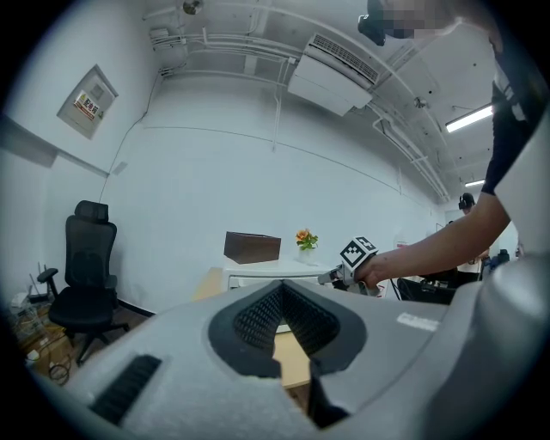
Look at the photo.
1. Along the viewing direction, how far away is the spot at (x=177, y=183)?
about 1063mm
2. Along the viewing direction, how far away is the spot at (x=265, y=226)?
about 1263mm
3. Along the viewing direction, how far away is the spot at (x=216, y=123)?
about 1206mm
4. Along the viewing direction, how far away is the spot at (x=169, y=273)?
about 978mm
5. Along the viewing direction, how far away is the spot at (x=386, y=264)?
about 251mm
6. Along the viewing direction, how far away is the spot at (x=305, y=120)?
about 1508mm
